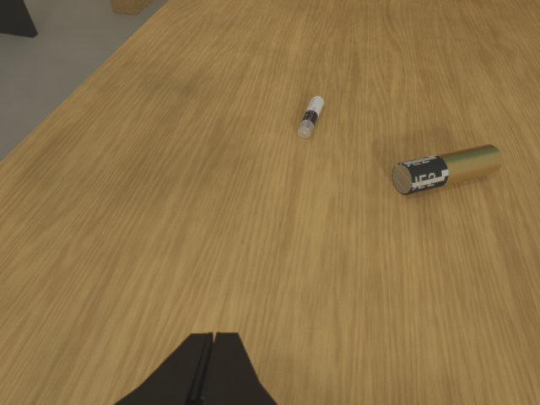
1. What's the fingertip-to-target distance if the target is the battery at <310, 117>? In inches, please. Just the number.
8
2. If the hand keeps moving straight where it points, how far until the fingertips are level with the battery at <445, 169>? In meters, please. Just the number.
0.12
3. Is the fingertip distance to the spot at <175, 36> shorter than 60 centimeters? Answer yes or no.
Yes.
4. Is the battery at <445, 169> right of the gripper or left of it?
right
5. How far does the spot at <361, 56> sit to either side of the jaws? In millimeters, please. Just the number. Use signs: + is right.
114
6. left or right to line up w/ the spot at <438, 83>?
right
